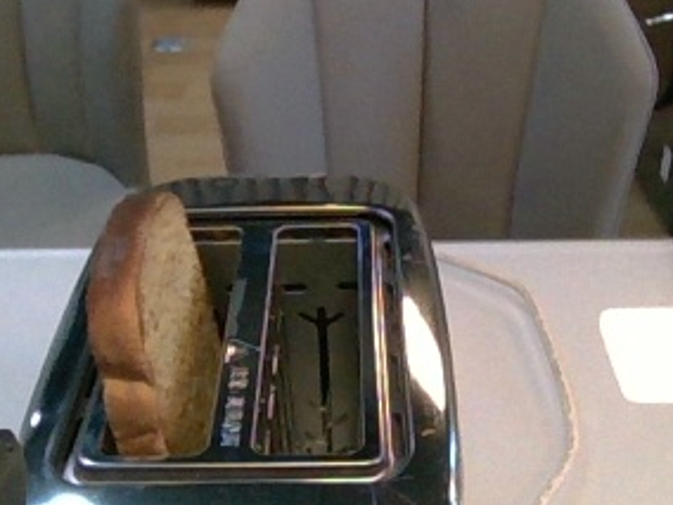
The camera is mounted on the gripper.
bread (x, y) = <157, 328>
